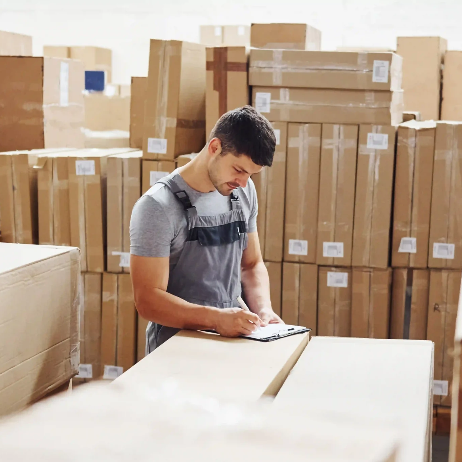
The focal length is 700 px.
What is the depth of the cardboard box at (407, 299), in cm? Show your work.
Edge pixels: (410, 268), (407, 339)
Actual size ≈ 39.0 cm
Size in the image = √((410 − 407)² + (339 − 268)²) = 71 px
Distance = focal length × actual size / size in the image = 700 × 39.0 / 71 = 384.5 cm
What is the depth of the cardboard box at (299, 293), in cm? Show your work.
Edge pixels: (301, 263), (299, 325)
Actual size ≈ 34.3 cm
Size in the image = √((301 − 299)² + (325 − 263)²) = 62 px
Distance = focal length × actual size / size in the image = 700 × 34.3 / 62 = 387.3 cm
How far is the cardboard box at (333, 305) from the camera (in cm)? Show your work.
Edge pixels: (334, 266), (333, 336)
Actual size ≈ 38.2 cm
Size in the image = √((334 − 333)² + (336 − 266)²) = 70 px
Distance = focal length × actual size / size in the image = 700 × 38.2 / 70 = 382.0 cm
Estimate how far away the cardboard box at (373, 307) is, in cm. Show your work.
Edge pixels: (370, 267), (369, 337)
Actual size ≈ 38.4 cm
Size in the image = √((370 − 369)² + (337 − 267)²) = 70 px
Distance = focal length × actual size / size in the image = 700 × 38.4 / 70 = 384.0 cm
